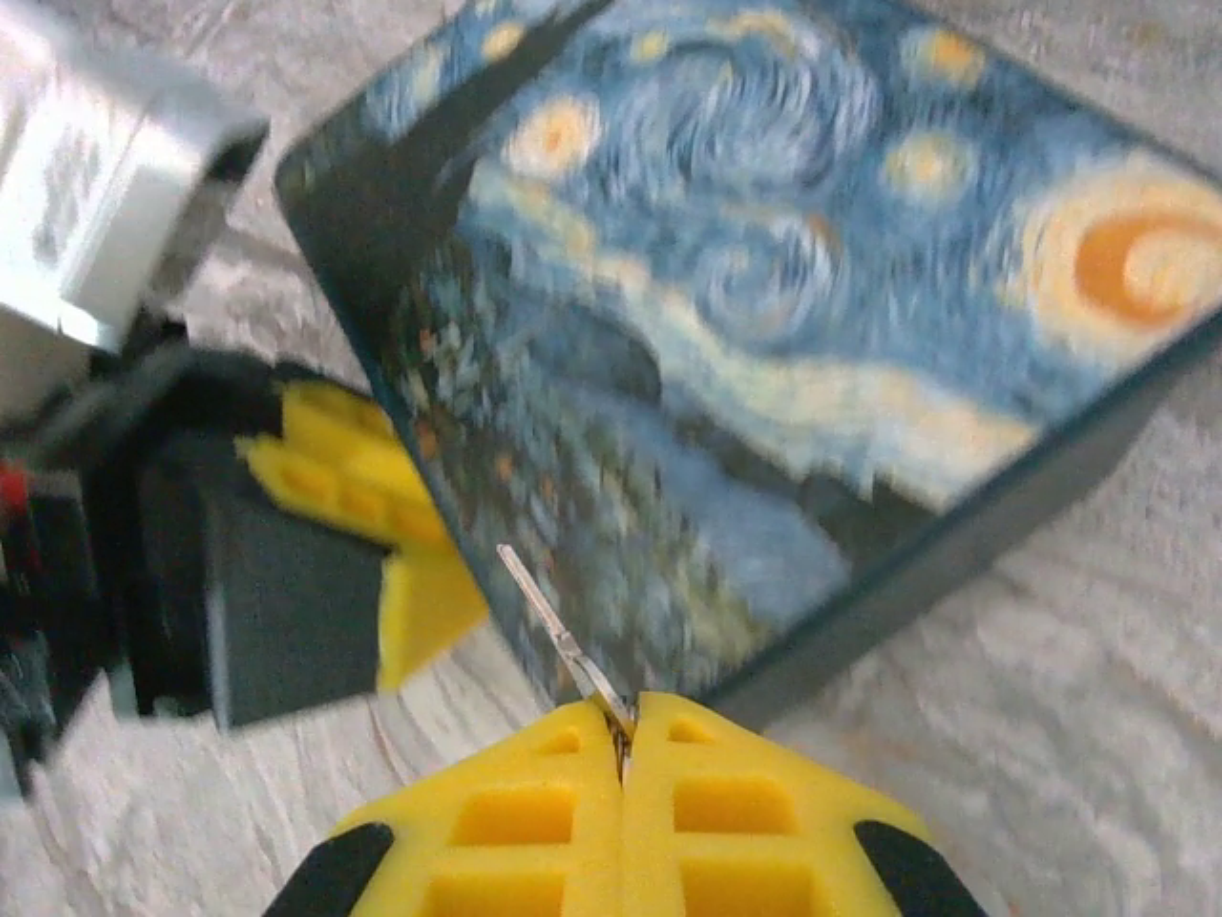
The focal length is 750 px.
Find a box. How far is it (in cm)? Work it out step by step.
Pixel: (802, 325)
Opposite edges: (432, 494), (1030, 70)
Apparent span = sqrt((1030 - 432)**2 + (494 - 70)**2) = 733 px
Actual span ~ 12.8 cm
Distance = focal length * actual span / apparent span = 750 * 12.8 / 733 = 13.1 cm
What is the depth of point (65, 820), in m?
0.29
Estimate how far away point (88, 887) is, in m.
0.28
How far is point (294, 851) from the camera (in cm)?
24.0
